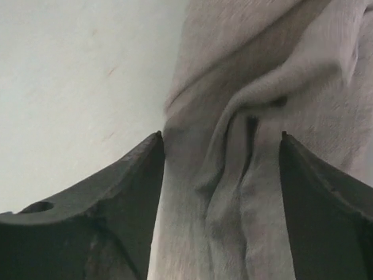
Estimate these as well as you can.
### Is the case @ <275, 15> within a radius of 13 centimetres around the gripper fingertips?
Yes

